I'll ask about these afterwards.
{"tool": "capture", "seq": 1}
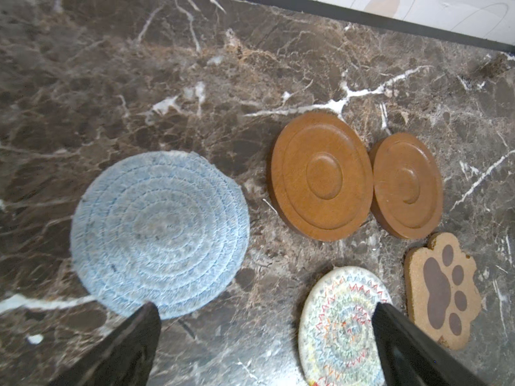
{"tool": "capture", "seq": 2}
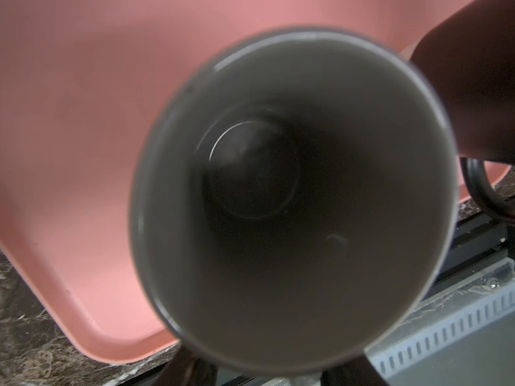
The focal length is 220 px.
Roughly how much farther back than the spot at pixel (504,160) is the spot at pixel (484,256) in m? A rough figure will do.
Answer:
0.12
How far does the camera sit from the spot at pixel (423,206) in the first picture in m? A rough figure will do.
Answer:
0.23
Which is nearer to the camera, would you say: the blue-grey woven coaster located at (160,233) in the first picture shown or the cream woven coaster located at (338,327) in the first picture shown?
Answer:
blue-grey woven coaster
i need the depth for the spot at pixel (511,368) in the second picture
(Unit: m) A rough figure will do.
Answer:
0.25
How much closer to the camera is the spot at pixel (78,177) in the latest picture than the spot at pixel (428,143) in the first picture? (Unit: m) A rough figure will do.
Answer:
0.12
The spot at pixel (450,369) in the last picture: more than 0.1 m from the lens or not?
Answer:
yes
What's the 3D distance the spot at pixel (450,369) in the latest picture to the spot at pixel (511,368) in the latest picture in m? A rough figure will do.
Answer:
0.10
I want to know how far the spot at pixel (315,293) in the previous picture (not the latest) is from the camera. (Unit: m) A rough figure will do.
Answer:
0.17
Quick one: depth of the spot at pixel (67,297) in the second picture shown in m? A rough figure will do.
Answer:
0.16
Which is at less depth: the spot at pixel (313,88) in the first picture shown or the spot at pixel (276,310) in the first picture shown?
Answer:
spot at pixel (276,310) in the first picture shown
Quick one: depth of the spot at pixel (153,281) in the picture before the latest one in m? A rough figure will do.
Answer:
0.14
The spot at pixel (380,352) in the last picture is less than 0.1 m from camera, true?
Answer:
no
